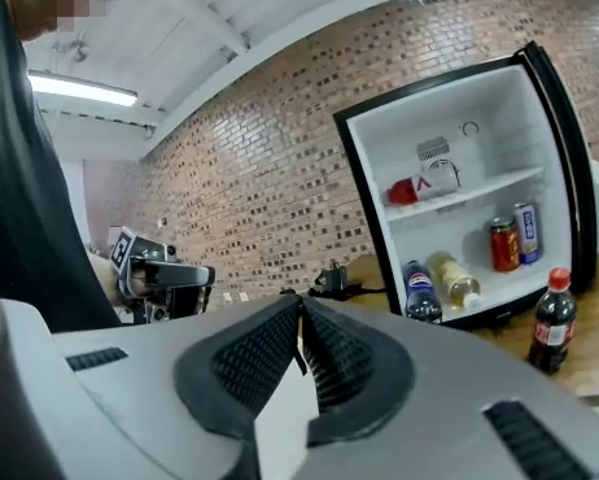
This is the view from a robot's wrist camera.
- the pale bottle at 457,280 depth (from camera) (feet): 1.2
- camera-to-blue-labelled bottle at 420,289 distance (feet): 1.3
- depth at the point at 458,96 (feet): 0.9
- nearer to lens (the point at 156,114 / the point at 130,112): point at 130,112
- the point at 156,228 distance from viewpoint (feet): 8.6
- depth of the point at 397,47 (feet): 3.0
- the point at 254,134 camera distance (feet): 5.3
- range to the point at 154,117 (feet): 6.6
